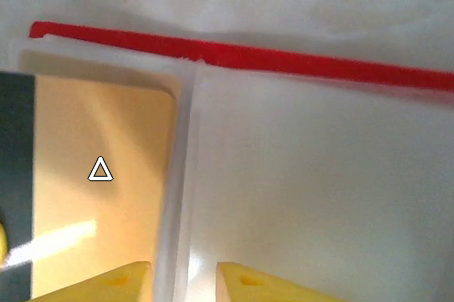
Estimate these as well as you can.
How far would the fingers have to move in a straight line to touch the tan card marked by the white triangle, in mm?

Roughly 37 mm

